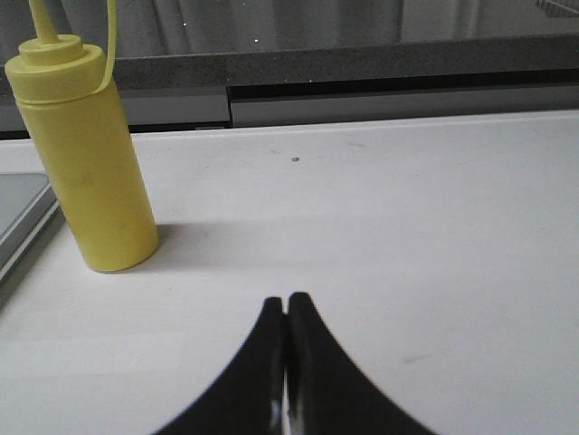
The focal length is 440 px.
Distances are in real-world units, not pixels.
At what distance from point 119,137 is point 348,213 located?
0.206 meters

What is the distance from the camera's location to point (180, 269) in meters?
0.357

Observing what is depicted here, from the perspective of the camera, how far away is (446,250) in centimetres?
35.9

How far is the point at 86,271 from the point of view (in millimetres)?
361

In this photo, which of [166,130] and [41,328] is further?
[166,130]

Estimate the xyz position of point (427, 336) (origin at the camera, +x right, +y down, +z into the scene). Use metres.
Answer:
(0.091, 0.084, 0.290)

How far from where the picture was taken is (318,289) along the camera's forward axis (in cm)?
33.2

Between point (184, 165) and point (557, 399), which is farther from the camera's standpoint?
point (184, 165)

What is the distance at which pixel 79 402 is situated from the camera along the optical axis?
26.5 cm

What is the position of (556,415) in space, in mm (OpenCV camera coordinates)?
(146, 112, 242)

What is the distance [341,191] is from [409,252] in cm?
10.5

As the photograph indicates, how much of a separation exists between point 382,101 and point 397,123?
3.4 cm

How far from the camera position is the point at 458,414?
24.6 centimetres

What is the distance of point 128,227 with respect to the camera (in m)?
0.342

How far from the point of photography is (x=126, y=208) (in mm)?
334

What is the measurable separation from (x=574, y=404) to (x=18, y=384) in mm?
326

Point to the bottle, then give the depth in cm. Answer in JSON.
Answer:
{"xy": [86, 154], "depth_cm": 29.4}

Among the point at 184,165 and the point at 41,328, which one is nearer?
the point at 41,328
